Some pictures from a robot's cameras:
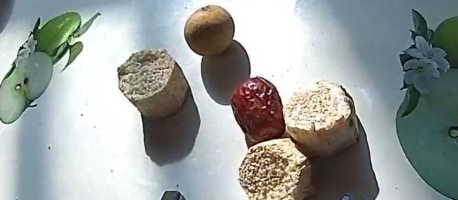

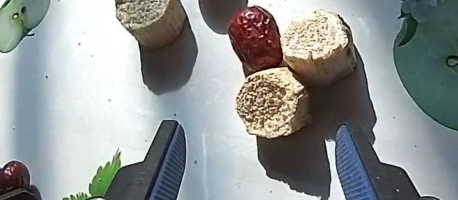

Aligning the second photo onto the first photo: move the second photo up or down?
Down

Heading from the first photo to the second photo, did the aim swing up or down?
Down

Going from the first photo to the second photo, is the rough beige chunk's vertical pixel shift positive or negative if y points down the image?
Negative

